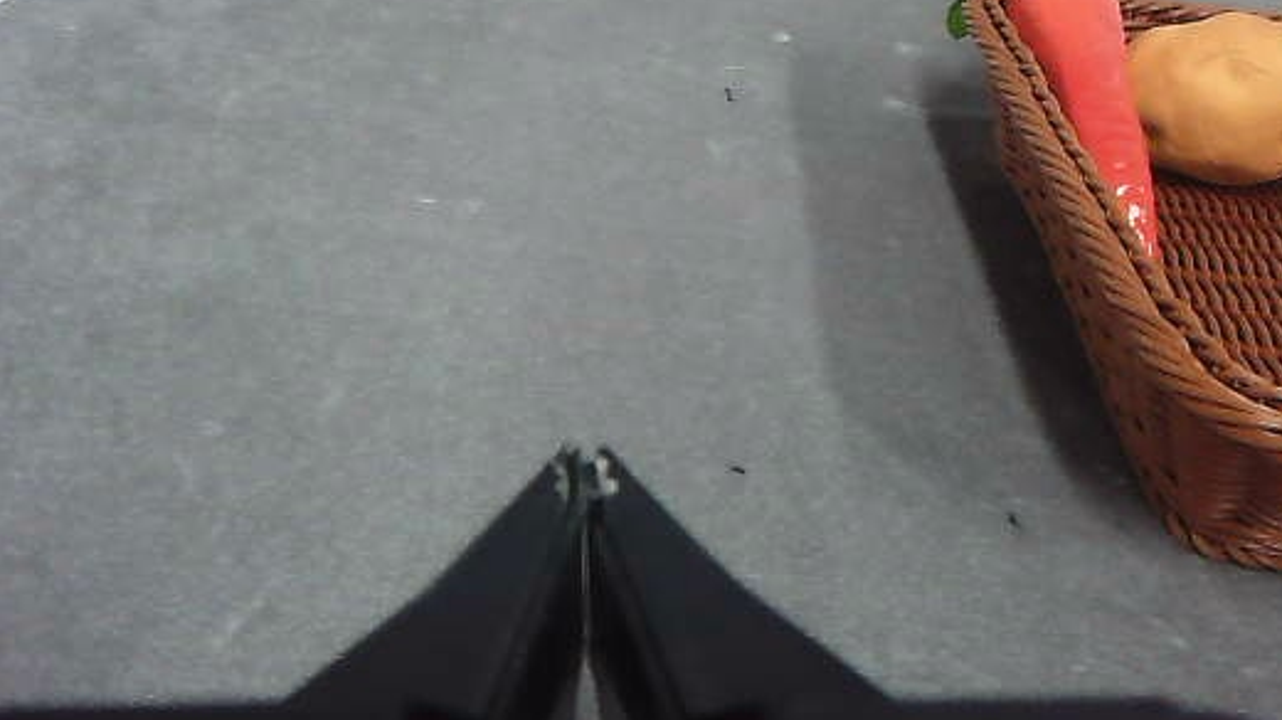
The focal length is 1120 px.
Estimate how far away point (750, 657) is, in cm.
8.4
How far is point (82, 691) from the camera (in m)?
0.233
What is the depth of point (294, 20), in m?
0.531
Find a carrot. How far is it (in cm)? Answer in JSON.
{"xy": [1063, 6], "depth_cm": 42.5}
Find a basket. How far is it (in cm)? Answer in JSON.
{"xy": [1238, 309], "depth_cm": 37.2}
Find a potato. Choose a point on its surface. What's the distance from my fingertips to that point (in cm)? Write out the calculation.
Where the fingertips would meet: pixel (585, 486), depth ≈ 13.3 cm
Potato: pixel (1243, 97), depth ≈ 40.9 cm
Ahead = object depth − fingertip depth = 40.9 − 13.3 = 27.6 cm
Right of the fingertips ≈ 23.9 cm
Down from the fingertips ≈ -8.6 cm
Straight-line distance = √(ahead² + right² + down²) = √(27.6² + 23.9² + (-8.6)²) = 37.5 cm
